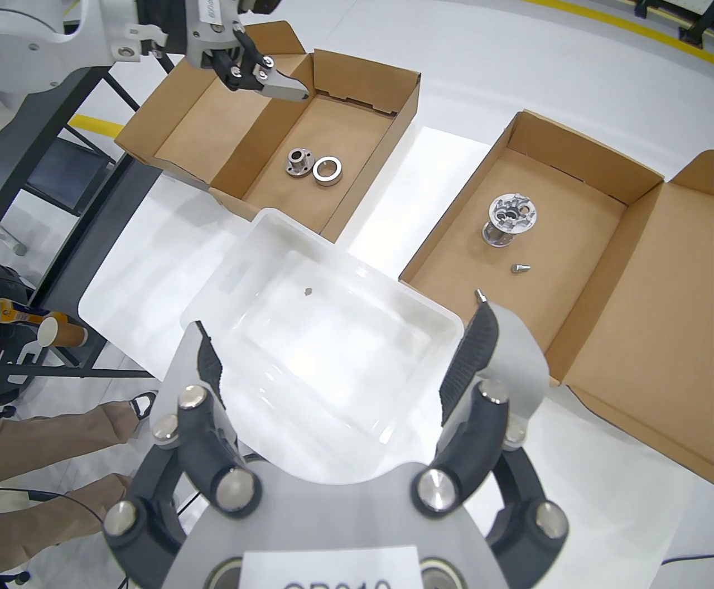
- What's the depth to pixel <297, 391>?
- Its depth is about 38.8cm.
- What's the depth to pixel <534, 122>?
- Its depth is about 37.1cm.
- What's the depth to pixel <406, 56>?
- Its depth is about 119.6cm.
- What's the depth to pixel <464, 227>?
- Its depth is about 40.2cm.
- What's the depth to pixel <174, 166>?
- Its depth is about 43.7cm.
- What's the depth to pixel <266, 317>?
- Its depth is about 42.1cm.
